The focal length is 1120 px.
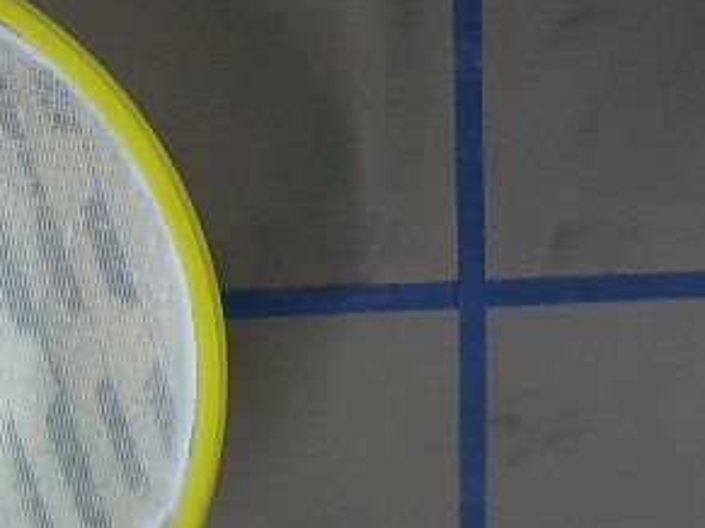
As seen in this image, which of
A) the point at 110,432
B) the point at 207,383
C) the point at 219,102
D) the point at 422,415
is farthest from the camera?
the point at 422,415

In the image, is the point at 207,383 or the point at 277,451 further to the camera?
the point at 277,451

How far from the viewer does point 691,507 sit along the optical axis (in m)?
0.430

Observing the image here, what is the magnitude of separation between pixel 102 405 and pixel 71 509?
29mm

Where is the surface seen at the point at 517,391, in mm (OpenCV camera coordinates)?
(58, 45, 411)

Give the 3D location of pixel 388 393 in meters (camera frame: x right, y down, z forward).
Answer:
(0.012, 0.046, 0.401)

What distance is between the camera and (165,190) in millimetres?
255

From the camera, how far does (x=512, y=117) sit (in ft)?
1.310

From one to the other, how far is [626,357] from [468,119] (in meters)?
0.104

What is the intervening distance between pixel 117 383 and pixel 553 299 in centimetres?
17.8

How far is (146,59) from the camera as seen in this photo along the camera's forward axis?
37.1 centimetres

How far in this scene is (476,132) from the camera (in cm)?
39.7

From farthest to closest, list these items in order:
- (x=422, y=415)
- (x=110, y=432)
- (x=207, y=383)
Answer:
1. (x=422, y=415)
2. (x=110, y=432)
3. (x=207, y=383)

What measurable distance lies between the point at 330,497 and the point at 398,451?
2.9cm

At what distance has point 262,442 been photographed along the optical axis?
0.394 m

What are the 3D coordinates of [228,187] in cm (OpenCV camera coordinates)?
(-4.2, -2.6, 38.1)

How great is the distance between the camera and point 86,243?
0.942 ft

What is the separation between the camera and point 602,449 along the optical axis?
0.420 meters

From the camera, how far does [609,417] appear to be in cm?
41.9

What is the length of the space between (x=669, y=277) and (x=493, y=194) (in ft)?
0.237

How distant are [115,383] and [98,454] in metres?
0.019

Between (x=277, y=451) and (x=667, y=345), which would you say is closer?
(x=277, y=451)
